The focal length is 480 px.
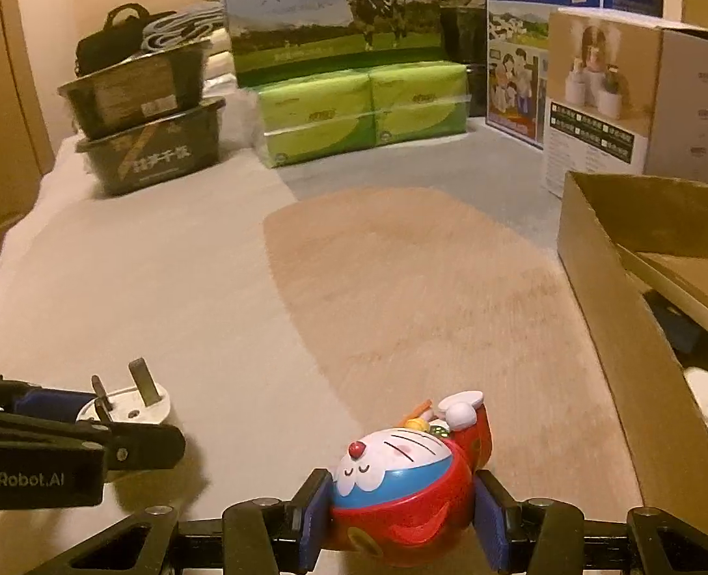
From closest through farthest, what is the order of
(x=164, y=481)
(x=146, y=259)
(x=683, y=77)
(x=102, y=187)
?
(x=164, y=481)
(x=683, y=77)
(x=146, y=259)
(x=102, y=187)

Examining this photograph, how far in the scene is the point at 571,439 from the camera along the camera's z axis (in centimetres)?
20.4

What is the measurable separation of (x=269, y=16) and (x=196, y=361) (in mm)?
441

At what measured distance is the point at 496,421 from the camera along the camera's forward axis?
0.721ft

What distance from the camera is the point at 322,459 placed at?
0.21 meters

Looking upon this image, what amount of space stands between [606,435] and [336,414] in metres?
0.14

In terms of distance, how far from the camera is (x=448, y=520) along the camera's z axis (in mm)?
109

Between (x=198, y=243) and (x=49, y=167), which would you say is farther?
(x=49, y=167)

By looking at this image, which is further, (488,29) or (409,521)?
(488,29)

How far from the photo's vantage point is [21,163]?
1.43 meters

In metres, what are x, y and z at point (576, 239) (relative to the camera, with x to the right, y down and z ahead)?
(0.140, -0.034, 0.286)

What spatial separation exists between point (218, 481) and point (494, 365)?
0.508 ft

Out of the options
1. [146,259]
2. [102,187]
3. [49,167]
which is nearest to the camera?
[146,259]

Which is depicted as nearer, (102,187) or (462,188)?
(462,188)

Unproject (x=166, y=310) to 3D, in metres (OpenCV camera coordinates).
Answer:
(-0.136, 0.013, 0.336)

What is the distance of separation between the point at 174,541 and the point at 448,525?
6.7 centimetres

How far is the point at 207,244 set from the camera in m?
0.41

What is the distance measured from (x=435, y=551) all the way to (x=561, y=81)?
40.3 centimetres

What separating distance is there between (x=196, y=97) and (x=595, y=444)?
601 mm

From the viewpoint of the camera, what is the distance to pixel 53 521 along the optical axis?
0.634 ft

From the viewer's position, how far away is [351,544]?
0.373 ft

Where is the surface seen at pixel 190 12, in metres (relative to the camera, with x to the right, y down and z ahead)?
(-0.438, -0.738, 1.084)

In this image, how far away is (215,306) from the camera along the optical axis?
33.1 centimetres
